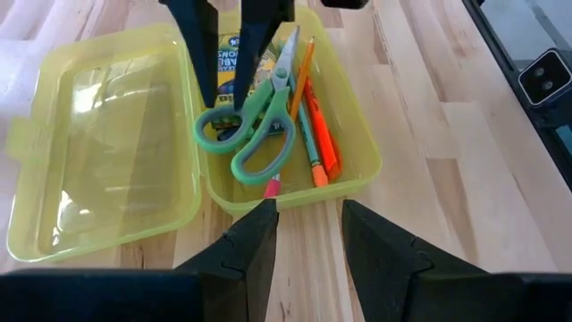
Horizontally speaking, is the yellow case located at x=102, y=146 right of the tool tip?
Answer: Nope.
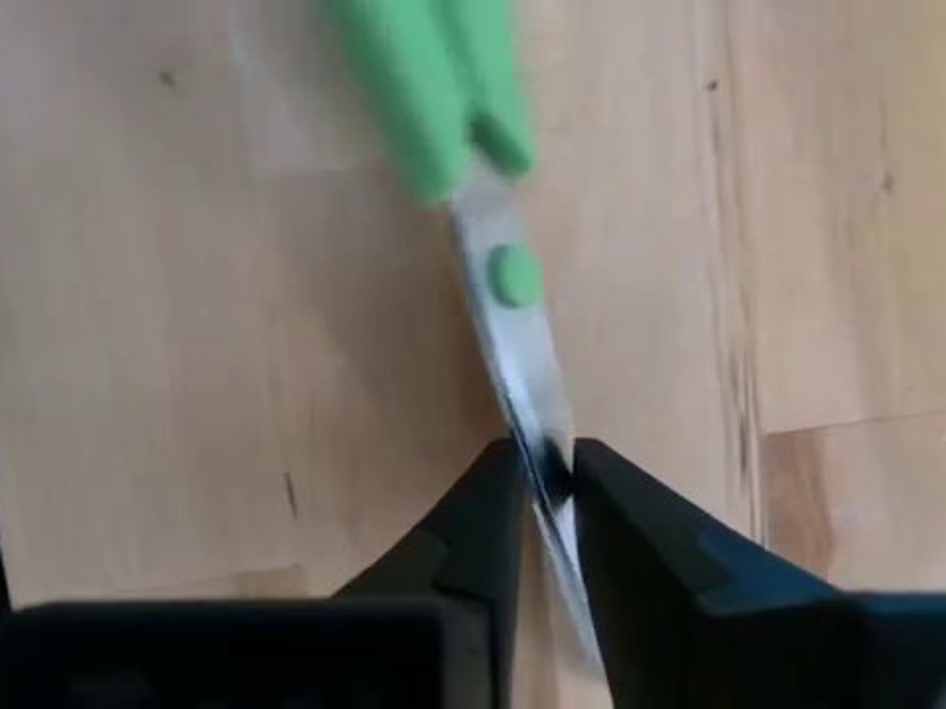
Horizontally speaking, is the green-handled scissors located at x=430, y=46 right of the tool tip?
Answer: Nope.
